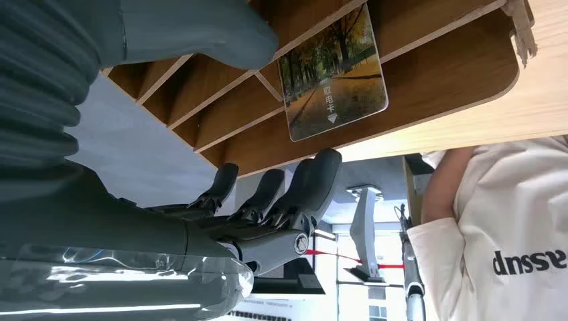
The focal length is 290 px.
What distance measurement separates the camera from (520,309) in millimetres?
616

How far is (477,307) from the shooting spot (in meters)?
0.659

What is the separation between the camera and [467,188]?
74.3cm

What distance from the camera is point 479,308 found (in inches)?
25.78

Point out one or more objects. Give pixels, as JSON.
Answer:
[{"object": "card", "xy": [333, 75]}]

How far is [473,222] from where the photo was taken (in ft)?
2.322
